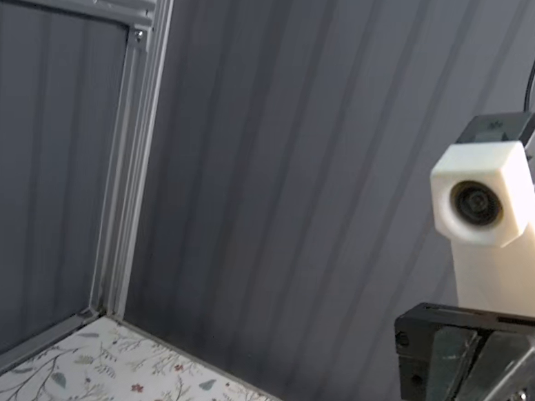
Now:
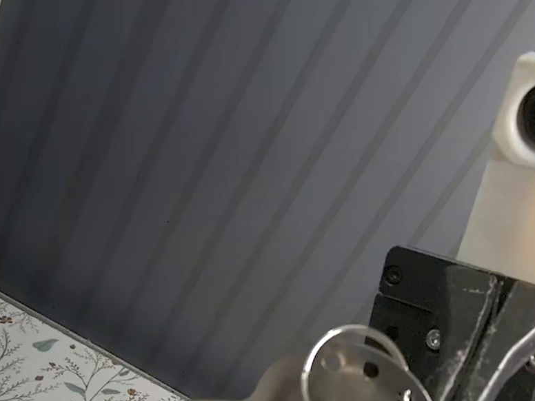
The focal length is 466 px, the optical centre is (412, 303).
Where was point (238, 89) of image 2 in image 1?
[329, 146]
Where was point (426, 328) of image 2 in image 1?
moved
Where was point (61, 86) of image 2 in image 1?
[199, 175]
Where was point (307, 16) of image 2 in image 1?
[378, 70]
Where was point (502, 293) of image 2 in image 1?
moved
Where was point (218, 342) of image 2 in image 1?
[340, 369]
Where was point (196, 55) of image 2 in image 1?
[294, 126]
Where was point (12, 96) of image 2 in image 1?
[167, 190]
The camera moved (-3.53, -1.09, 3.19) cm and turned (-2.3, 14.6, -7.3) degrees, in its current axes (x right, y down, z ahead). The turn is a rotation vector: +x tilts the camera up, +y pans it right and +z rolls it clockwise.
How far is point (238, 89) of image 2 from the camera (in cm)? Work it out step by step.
Same point in image 1: (329, 146)
Lens distortion: small, but non-square pixels can throw off triangulation
Depth by eye ≈ 57.9 cm
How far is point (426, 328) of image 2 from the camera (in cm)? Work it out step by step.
Same point in image 1: it moved, so can't triangulate
Depth by eye ≈ 17.8 cm
